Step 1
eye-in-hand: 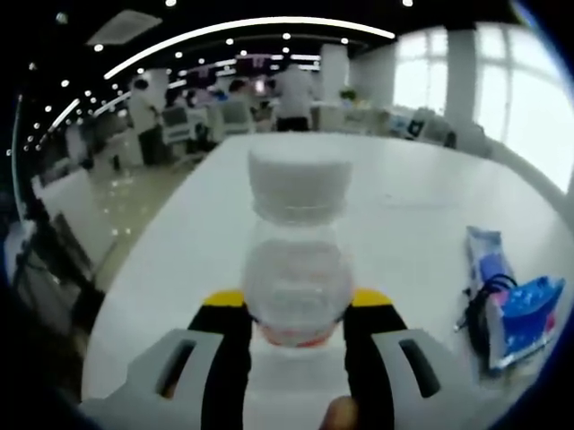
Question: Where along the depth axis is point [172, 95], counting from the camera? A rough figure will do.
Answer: 6ft

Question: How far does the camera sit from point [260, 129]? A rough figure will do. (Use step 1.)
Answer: 7ft

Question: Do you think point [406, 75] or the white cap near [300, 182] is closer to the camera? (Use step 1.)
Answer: The white cap near [300, 182]

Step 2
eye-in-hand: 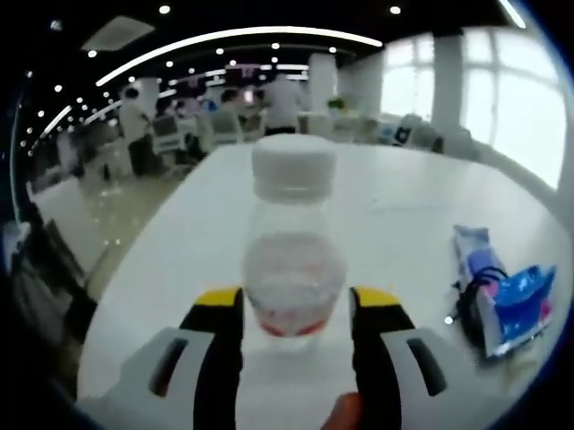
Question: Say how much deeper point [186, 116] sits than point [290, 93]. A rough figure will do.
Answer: 2ft

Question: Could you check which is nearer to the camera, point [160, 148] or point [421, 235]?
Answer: Point [421, 235]

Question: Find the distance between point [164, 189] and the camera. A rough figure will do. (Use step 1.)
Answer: 7ft

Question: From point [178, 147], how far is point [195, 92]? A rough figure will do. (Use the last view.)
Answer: 4ft

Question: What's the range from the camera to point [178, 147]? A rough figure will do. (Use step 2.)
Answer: 7ft

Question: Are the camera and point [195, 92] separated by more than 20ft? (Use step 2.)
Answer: No

